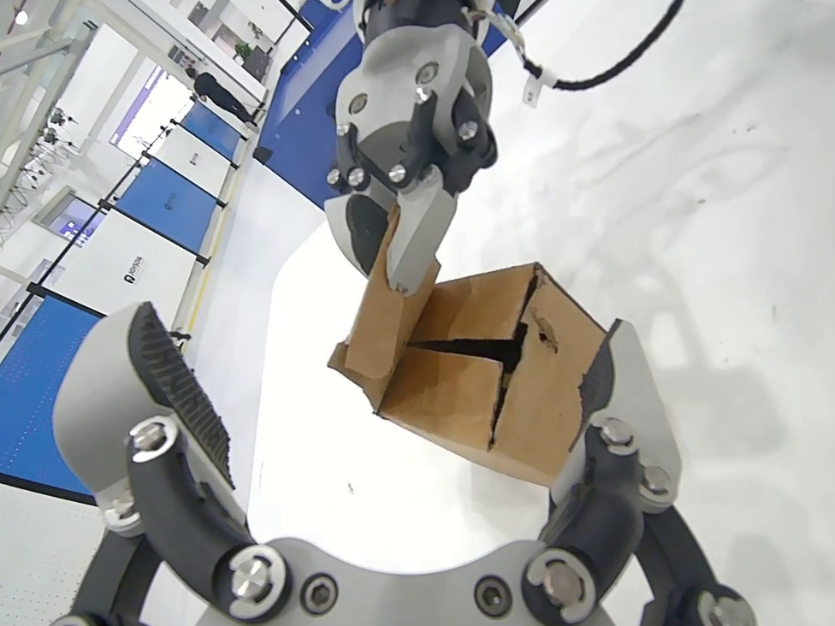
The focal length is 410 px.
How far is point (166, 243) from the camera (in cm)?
419.0
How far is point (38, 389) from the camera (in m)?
2.520
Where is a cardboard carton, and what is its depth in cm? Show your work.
Location: (482, 364)
Endpoints: (434, 441), (509, 268)
Size in pixels = √((509 − 434)² + (441 − 268)²) = 189 px
Real size ≈ 8.5 cm
Depth = focal length × real size / size in pixels = 410 × 8.5 / 189 = 18.4 cm
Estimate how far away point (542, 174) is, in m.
0.341
